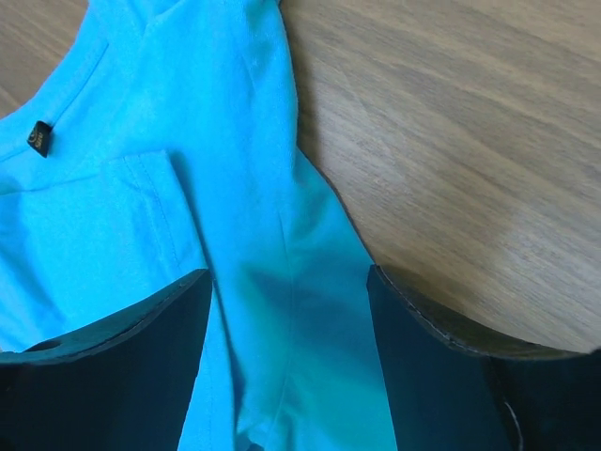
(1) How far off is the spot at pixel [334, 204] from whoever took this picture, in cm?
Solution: about 15.2 centimetres
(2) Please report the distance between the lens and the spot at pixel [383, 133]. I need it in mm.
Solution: about 143 millimetres
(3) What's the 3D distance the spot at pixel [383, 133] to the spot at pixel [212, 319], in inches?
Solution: about 4.4 inches
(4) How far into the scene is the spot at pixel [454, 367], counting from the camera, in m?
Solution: about 0.067 metres
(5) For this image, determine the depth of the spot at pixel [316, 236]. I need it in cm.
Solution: about 15.6 centimetres
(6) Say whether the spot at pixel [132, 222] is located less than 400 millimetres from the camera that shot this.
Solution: yep
